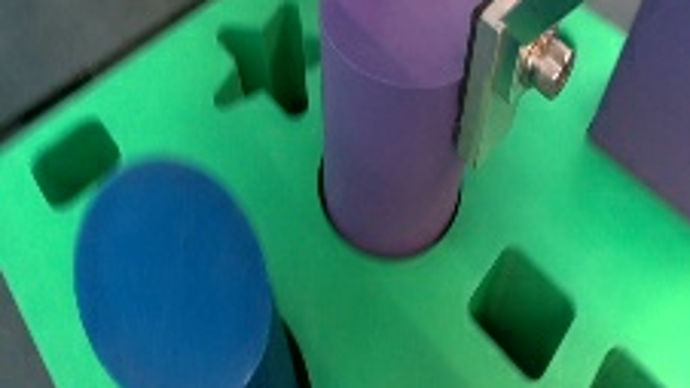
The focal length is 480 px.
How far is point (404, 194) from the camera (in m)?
0.15
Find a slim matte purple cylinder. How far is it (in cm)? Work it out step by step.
Pixel: (395, 13)
Opposite edges: (325, 89), (456, 105)
Apparent span = √((456 - 325)² + (105 - 89)²) = 132 px
Actual span ≈ 3.7 cm
Depth = focal length × actual span / apparent span = 480 × 3.7 / 132 = 13.5 cm
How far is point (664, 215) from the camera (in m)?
0.17
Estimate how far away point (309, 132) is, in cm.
18.6
